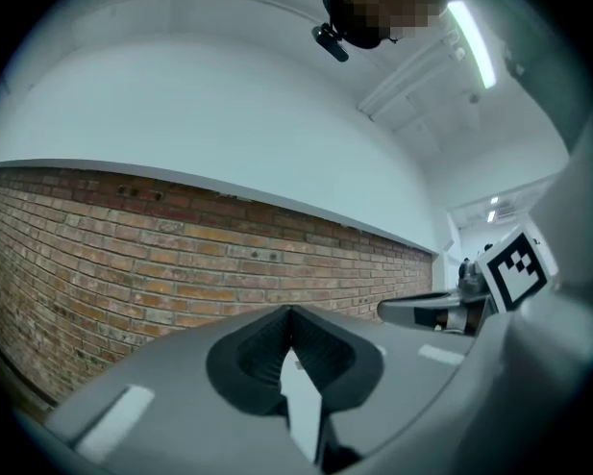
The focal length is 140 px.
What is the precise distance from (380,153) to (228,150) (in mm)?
1262

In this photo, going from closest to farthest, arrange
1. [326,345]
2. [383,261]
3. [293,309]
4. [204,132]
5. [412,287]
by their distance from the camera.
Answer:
[326,345]
[293,309]
[204,132]
[383,261]
[412,287]

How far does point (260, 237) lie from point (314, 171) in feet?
1.280

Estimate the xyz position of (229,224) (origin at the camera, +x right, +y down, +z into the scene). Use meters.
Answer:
(-0.267, -0.052, 0.543)

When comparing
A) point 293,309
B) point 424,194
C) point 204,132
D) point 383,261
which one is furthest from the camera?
point 424,194

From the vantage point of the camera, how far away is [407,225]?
3.526 feet

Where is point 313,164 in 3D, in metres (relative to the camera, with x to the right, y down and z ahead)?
(0.083, -0.345, 0.645)

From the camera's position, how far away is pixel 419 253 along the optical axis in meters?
1.487

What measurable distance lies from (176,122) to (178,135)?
0.077 m

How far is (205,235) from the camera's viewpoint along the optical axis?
19.36 inches

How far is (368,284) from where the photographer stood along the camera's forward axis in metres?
0.883

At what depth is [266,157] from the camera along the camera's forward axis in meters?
0.530

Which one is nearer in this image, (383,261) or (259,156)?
(259,156)

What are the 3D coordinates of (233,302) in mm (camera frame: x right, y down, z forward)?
(-238, 246, 494)

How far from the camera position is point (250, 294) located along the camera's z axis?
53.2 centimetres

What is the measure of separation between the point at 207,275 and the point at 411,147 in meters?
3.004

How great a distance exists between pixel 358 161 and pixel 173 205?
1054mm

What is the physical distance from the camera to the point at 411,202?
1.249 m

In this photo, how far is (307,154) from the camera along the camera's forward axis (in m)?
0.639

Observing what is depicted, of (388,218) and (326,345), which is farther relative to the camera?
(388,218)

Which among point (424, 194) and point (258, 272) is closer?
point (258, 272)

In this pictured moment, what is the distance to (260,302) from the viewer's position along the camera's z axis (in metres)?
0.545

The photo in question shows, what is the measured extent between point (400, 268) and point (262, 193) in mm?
1316
